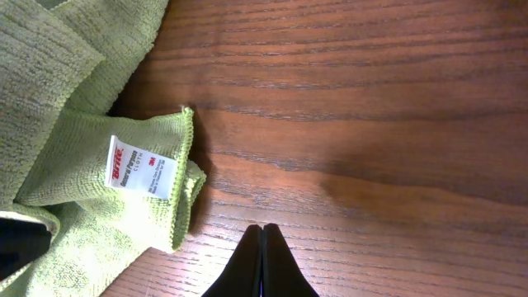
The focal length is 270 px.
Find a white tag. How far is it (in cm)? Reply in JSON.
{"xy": [140, 170], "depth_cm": 12.8}
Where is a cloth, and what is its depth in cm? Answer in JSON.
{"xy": [76, 44], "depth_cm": 13.7}
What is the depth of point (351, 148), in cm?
13.0
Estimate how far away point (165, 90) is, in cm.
16.7
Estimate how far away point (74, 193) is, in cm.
13.8
